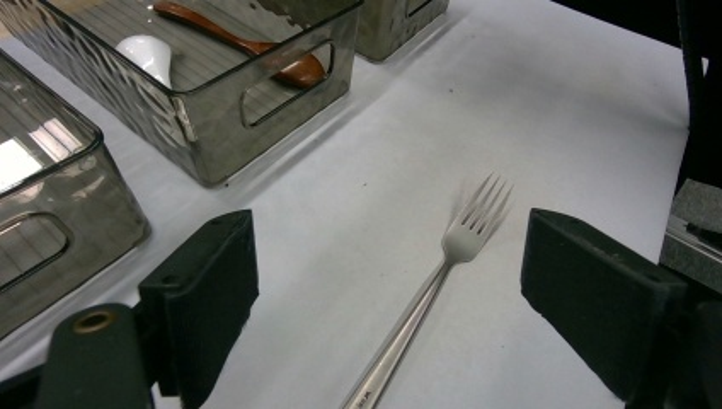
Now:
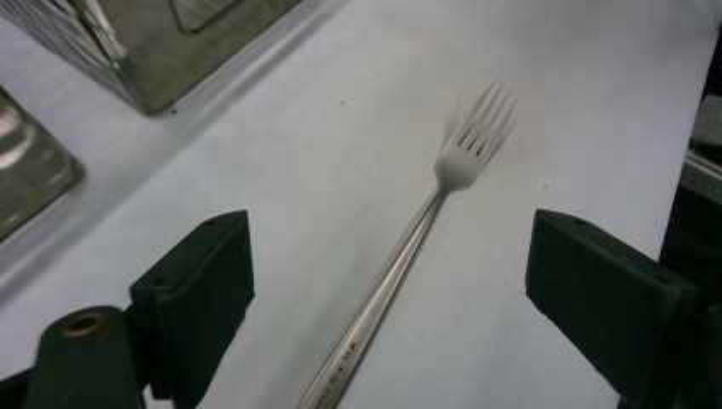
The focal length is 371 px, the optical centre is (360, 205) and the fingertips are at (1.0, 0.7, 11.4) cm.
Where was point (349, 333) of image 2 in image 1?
[365, 382]
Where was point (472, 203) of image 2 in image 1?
[473, 275]
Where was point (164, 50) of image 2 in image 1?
[227, 137]
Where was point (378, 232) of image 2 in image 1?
[392, 296]
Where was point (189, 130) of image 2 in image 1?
[238, 200]
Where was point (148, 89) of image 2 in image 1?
[210, 166]
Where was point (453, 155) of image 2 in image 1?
[458, 233]
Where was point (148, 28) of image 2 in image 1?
[220, 122]
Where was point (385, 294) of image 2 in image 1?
[397, 350]
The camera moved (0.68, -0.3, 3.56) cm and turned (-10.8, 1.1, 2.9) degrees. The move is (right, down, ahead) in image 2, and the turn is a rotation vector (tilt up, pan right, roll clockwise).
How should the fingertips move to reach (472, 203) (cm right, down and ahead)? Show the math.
Same point in image 1: (473, 275)
Lens distortion: small
Without the rotation = (473, 275) rotated by (10.8, -1.1, -2.9) degrees = (465, 199)
Disparity in x = 465 - 472 = -7 px, too small to triangulate
Depth by eye ≈ 19.8 cm
Right of the camera = (x - centre x) · depth / focal length = (472 - 360) · 19.8 / 371 = 6.0 cm
Down from the camera = (y - centre y) · depth / focal length = (203 - 205) · 19.8 / 371 = -0.1 cm
Offset = (right, down, depth) - fingertips = (6.0, -0.1, 19.8) - (1.0, 0.7, 11.4) = (5.0, -0.8, 8.4) cm
Between the fingers? no
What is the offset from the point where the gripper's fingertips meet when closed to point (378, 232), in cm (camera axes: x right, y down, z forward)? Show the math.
Same point in image 1: (392, 296)
Lens distortion: small
Without the rotation = (392, 296) rotated by (10.8, -1.1, -2.9) degrees = (387, 223)
Disparity in x = 387 - 378 = 9 px, too small to triangulate
Depth by eye ≈ 18.5 cm
Right of the camera = (x - centre x) · depth / focal length = (378 - 360) · 18.5 / 371 = 0.9 cm
Down from the camera = (y - centre y) · depth / focal length = (232 - 205) · 18.5 / 371 = 1.3 cm
Offset = (right, down, depth) - fingertips = (0.9, 1.3, 18.5) - (1.0, 0.7, 11.4) = (-0.1, 0.6, 7.1) cm
Between the fingers? no
